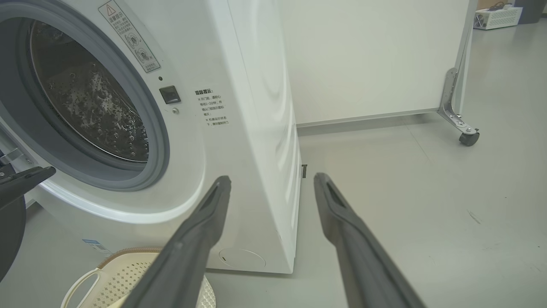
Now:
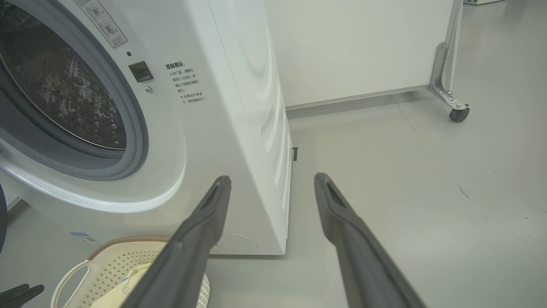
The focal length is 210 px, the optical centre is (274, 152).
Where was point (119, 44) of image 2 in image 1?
[152, 69]
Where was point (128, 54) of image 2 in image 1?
[159, 78]
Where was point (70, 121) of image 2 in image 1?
[91, 131]
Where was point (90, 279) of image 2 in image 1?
[98, 288]
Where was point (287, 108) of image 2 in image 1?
[298, 125]
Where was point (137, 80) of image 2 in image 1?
[166, 102]
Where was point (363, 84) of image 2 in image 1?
[373, 105]
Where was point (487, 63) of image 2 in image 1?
[497, 88]
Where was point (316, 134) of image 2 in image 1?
[325, 152]
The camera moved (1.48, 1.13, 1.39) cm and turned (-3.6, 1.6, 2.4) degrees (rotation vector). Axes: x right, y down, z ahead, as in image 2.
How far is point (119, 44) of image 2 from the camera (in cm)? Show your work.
Same point in image 1: (152, 69)
Lens distortion: too large to triangulate
Depth: about 23.4 cm
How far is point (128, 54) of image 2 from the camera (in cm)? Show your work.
Same point in image 1: (159, 78)
Lens distortion: too large to triangulate
Depth: about 24.1 cm
